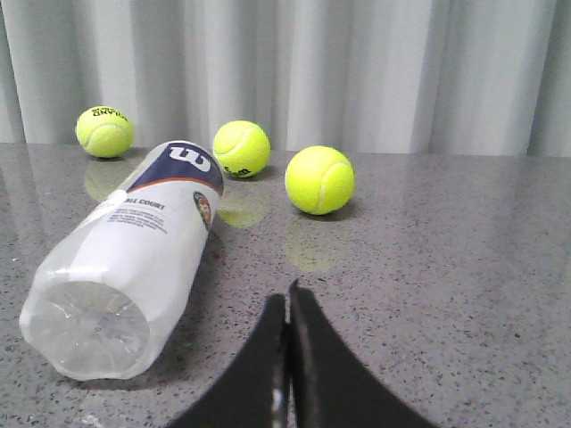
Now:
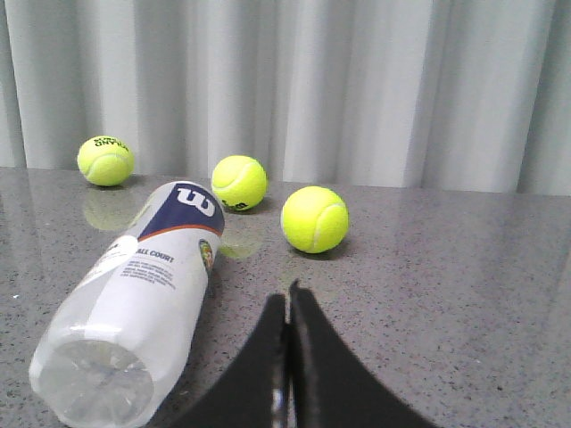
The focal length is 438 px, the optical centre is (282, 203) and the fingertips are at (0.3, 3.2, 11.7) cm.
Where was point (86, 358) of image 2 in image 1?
[76, 304]
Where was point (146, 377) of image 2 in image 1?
[140, 318]
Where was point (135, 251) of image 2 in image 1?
[123, 200]
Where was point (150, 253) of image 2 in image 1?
[139, 202]
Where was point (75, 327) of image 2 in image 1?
[59, 270]
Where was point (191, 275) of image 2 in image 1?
[185, 223]
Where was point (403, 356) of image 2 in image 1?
[415, 307]
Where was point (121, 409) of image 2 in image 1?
[120, 355]
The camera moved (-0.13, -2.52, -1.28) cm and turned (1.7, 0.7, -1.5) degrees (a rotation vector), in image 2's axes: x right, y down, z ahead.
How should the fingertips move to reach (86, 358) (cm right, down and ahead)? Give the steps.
Match in image 1: (76, 304)
Lens distortion: small
Corrected for the turn = (76, 304) rotated by (-1.7, -0.7, 1.5) degrees = (65, 313)
Disparity in y = 313 − 358 = -45 px
Pixels from centre = 313 − 203 = 110 px
Depth = (focal length × move down − pixels from centre × move ahead) ÷ disparity = (438 × (-2.52) − 110 × (-1.28)) ÷ (-45) = (-1103.76 − (-140.8)) ÷ (-45) = -962.96 ÷ (-45) = 21.4 cm
Right of the camera = (x − centre x) × depth ÷ focal length = (86 − 282) × 21.4 ÷ 438 = -9.6 cm
Down from the camera = (y − centre y) × depth ÷ focal length = (358 − 203) × 21.4 ÷ 438 = 7.6 cm
From the fingertips = (right, down, depth) − fingertips = (-9.6, 7.6, 21.4) − (0.3, 3.2, 11.7) = (-9.9, 4.4, 9.7) cm
Would the fingertips close on that exact spot? no
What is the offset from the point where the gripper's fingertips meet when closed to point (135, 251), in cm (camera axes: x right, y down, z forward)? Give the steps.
Match in image 1: (123, 200)
Lens distortion: small
Corrected for the turn = (123, 200) rotated by (-1.7, -0.7, 1.5) degrees = (117, 209)
Disparity in y = 209 − 251 = -42 px
Pixels from centre = 209 − 203 = 6 px
Depth = (focal length × move down − pixels from centre × move ahead) ÷ disparity = (438 × (-2.52) − 6 × (-1.28)) ÷ (-42) = (-1103.76 − (-7.68)) ÷ (-42) = -1096.08 ÷ (-42) = 26.1 cm
Right of the camera = (x − centre x) × depth ÷ focal length = (135 − 282) × 26.1 ÷ 438 = -8.8 cm
Down from the camera = (y − centre y) × depth ÷ focal length = (251 − 203) × 26.1 ÷ 438 = 2.9 cm
From the fingertips = (right, down, depth) − fingertips = (-8.8, 2.9, 26.1) − (0.3, 3.2, 11.7) = (-9.1, -0.3, 14.4) cm
Would the fingertips close on that exact spot? no
